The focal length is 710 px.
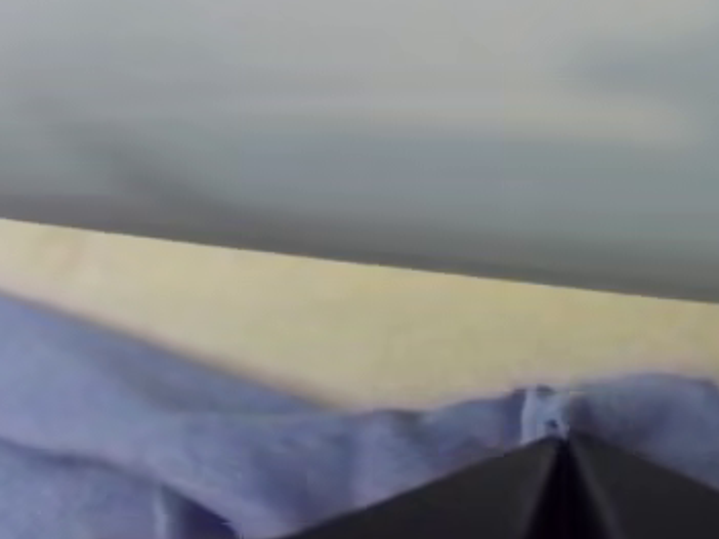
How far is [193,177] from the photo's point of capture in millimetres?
463

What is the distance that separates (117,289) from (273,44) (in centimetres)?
14.4

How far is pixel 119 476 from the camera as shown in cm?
19.8

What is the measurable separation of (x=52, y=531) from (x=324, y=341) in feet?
0.367

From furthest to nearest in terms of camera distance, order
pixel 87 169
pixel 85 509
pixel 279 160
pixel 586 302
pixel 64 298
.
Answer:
1. pixel 87 169
2. pixel 279 160
3. pixel 64 298
4. pixel 85 509
5. pixel 586 302

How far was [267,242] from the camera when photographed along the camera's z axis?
0.493 metres

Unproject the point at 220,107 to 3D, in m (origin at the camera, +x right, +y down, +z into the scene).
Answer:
(-0.082, -0.089, 0.389)

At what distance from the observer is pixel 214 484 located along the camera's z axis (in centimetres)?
17.6

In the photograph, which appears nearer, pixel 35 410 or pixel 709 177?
pixel 35 410

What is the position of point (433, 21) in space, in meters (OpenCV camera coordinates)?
(0.027, -0.102, 0.277)

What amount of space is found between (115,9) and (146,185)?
170 mm

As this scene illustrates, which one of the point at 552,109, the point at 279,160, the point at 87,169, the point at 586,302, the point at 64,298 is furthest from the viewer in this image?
the point at 87,169

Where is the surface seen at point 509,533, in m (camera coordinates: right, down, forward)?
(0.012, 0.024, 0.059)

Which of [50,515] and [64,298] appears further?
[64,298]

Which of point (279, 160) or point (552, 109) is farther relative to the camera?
point (279, 160)

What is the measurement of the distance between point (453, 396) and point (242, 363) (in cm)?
6.9

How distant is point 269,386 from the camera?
0.200m

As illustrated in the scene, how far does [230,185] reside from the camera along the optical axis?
1.484 feet

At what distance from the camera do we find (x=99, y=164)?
508 mm

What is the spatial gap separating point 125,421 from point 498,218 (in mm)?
235

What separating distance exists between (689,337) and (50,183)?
557mm

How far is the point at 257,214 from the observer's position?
18.42 inches

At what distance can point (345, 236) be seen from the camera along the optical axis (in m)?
0.449
